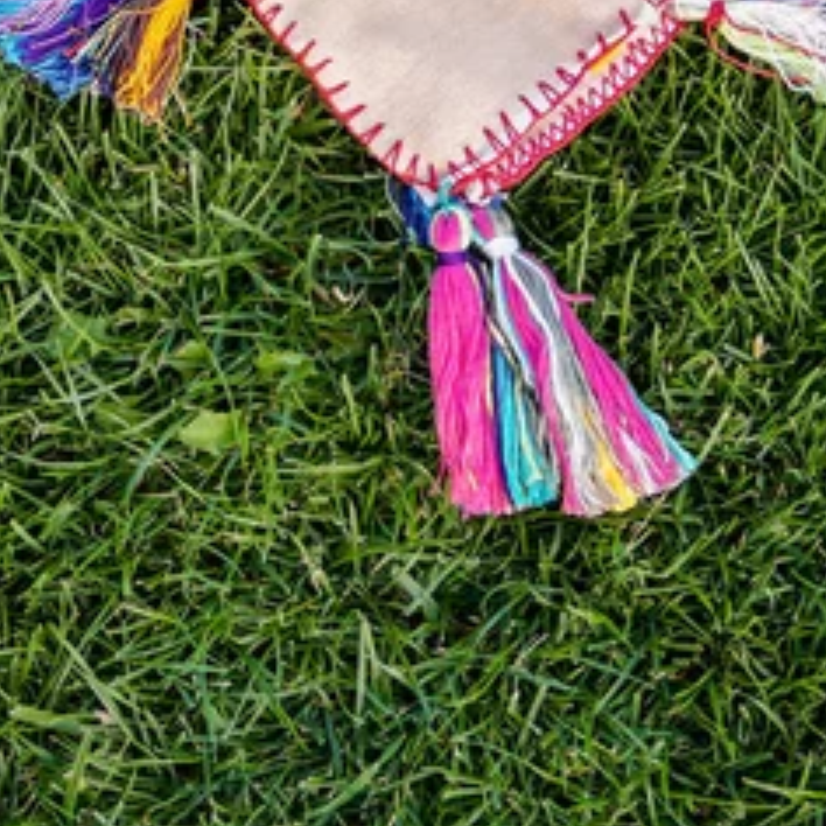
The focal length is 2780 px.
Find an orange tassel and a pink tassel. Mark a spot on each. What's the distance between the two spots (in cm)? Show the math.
Orange tassel: pixel (148, 36), depth ~ 69.9 cm
Pink tassel: pixel (463, 369), depth ~ 69.3 cm
Difference in the image plane ~ 11.5 cm
Depth difference = 69.9 - 69.3 = 0.6 cm
Distance = sqrt(difference in the image plane**2 + depth difference**2) = sqrt(11.5**2 + 0.6**2) = 11.5 cm
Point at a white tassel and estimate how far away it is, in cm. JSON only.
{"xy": [785, 36], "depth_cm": 69.6}
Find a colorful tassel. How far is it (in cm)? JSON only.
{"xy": [575, 386], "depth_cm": 69.5}
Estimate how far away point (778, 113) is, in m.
0.721
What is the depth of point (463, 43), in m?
0.695
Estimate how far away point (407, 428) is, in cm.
71.0
